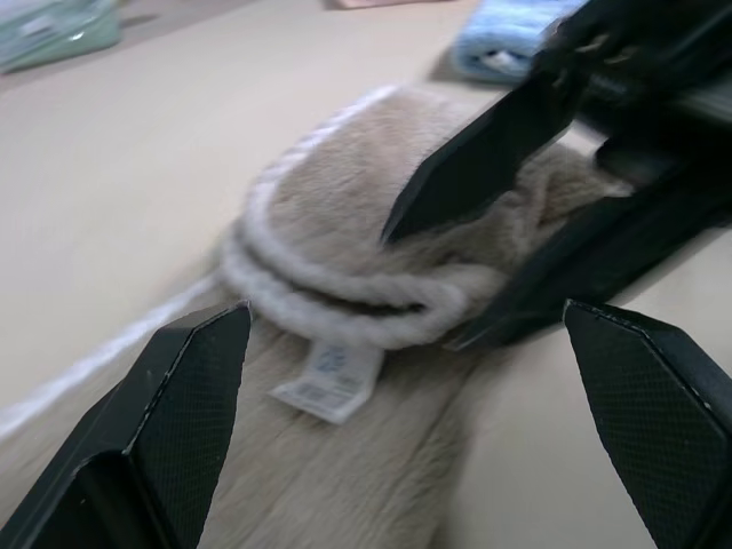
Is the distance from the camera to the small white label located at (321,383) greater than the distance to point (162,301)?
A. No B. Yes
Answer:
A
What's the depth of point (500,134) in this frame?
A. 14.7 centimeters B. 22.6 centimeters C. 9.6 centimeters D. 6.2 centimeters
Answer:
A
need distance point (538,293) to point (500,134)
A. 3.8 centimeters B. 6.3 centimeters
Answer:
B
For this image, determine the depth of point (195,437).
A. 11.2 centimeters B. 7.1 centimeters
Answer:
B
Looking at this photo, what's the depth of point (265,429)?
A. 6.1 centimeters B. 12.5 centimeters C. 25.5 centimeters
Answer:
B
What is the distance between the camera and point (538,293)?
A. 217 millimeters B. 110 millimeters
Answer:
B
